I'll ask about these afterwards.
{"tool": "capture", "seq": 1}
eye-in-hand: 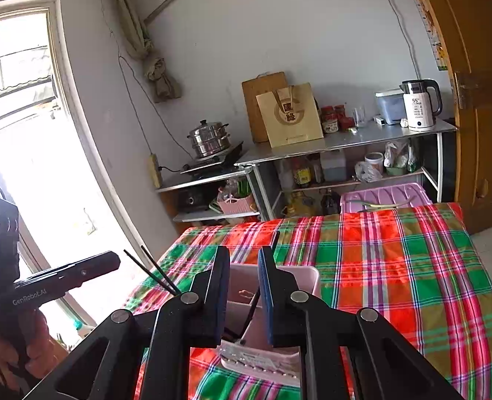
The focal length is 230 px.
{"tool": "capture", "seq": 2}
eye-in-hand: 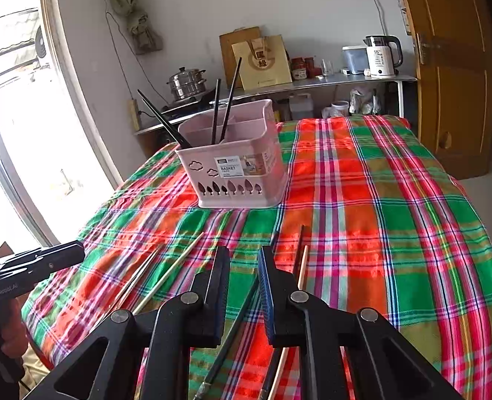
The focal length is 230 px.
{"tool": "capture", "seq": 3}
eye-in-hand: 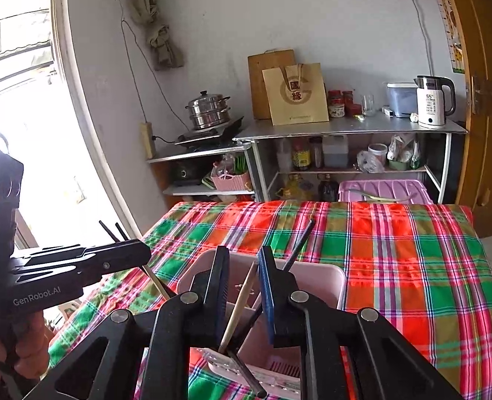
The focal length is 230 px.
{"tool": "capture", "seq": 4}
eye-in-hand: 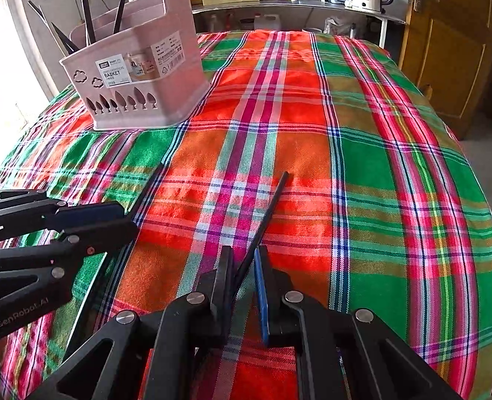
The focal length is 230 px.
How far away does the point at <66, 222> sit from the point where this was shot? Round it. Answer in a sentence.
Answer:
I'd say 11 centimetres.
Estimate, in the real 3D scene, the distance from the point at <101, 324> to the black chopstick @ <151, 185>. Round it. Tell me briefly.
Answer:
Close to 11 centimetres.
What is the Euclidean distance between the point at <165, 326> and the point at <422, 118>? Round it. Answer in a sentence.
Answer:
It comes to 29 centimetres.
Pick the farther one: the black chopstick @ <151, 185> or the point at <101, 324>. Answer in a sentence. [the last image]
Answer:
I think the black chopstick @ <151, 185>.
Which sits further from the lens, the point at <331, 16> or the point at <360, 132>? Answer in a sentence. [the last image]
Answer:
The point at <331, 16> is deeper.
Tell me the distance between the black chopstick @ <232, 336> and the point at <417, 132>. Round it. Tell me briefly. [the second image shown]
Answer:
Roughly 148 centimetres.
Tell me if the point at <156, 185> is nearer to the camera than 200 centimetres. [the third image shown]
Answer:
yes
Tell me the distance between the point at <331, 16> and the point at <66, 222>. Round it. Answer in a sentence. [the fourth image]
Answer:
It comes to 144 centimetres.
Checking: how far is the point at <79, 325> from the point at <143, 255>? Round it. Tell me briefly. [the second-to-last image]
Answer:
Close to 36 centimetres.
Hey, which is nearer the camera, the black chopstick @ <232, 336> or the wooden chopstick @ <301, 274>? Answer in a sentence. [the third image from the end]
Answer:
The closer one is the black chopstick.
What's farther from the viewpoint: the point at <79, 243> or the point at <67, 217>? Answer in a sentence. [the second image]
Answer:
The point at <67, 217> is the farther one.
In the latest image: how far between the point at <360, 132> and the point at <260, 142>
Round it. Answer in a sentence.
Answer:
They're about 9 centimetres apart.
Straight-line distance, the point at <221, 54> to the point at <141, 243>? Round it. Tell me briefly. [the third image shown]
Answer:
Roughly 157 centimetres.
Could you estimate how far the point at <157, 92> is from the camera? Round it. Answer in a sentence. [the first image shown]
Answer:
That's 153 centimetres.
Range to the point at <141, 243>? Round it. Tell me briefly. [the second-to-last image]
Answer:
Approximately 16 centimetres.
